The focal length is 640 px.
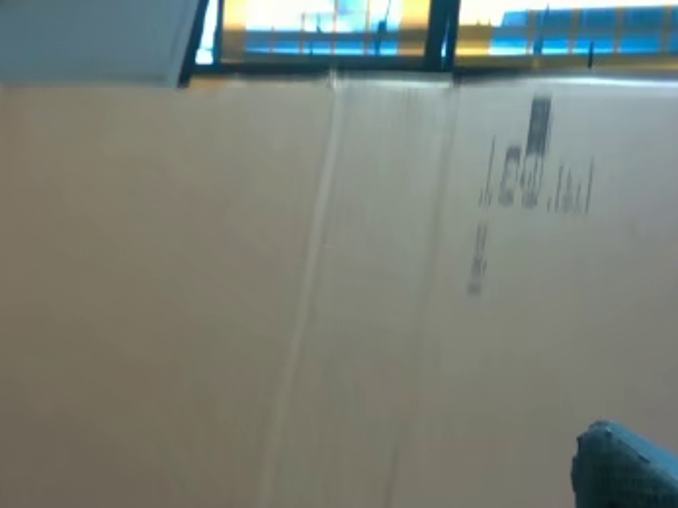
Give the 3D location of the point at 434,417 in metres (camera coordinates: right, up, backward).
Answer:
(0.096, -0.167, -0.677)

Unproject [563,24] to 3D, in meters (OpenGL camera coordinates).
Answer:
(0.880, 0.910, -2.549)

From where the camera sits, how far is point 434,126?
743 mm

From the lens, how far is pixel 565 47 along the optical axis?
2.535 meters

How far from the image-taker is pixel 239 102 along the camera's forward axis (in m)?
0.839

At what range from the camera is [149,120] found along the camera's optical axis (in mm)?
885

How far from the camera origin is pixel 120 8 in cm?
293.1

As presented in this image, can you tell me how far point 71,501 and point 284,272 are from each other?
1.335 feet

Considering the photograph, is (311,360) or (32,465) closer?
(311,360)

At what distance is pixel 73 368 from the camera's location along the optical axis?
839 millimetres

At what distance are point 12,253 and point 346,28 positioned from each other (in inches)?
85.08

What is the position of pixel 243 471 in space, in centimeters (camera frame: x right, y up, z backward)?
(-11.1, -24.8, -73.0)

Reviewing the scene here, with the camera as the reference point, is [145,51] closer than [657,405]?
No

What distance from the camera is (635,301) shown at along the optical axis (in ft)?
2.100

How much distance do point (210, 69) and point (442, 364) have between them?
2.472 metres

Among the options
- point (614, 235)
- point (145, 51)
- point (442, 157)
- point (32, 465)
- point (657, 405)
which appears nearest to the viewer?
point (657, 405)

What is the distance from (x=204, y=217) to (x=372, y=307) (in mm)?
257

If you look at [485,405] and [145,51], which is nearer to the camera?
[485,405]

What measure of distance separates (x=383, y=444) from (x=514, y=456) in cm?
13.0

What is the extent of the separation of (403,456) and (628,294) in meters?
0.274

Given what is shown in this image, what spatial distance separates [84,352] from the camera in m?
0.838

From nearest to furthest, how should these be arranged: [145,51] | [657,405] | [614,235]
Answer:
[657,405] → [614,235] → [145,51]

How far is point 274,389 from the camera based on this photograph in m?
0.739
